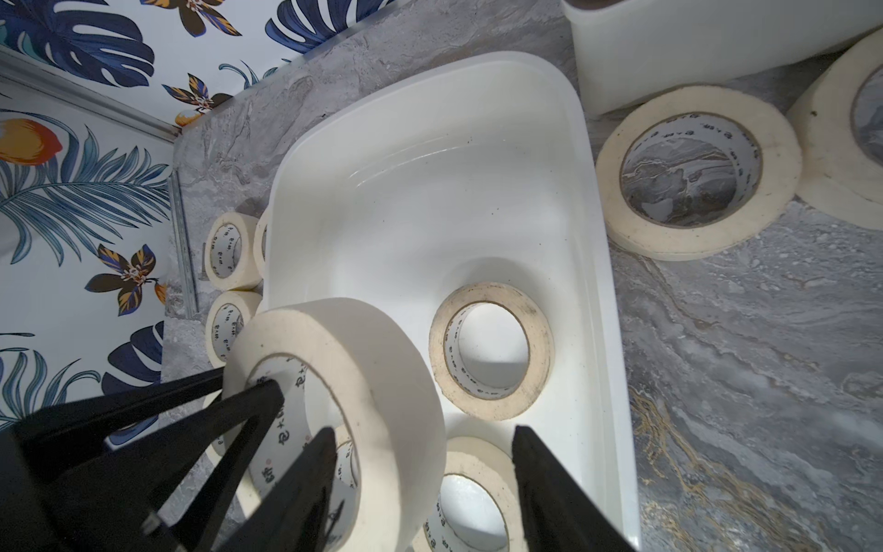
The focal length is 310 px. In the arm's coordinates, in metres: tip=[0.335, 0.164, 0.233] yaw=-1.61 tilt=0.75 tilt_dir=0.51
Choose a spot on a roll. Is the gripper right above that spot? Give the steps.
Roll: pixel (700, 158)
Going straight down, the gripper lands at: (527, 368)
Gap right in the image ≈ 0.139 m
Gap up in the image ≈ 0.160 m
Image right, in the arm's axes = (cos(yaw), sin(yaw)) = (cos(-1.61), sin(-1.61)) = (-0.039, -0.999)
Image up, in the arm's axes = (-sin(yaw), cos(yaw)) = (0.999, -0.039)
Move = gap right · image right + gap up · image up = 0.139 · (-0.039, -0.999) + 0.160 · (0.999, -0.039) = (0.154, -0.145) m
New position = tip + move = (0.335, 0.164) + (0.154, -0.145) = (0.489, 0.019) m
Distance to move = √(0.154² + (-0.145)²) = 0.212 m
Lined up (within 0.02 m)? 0.212 ≥ 0.02, so no
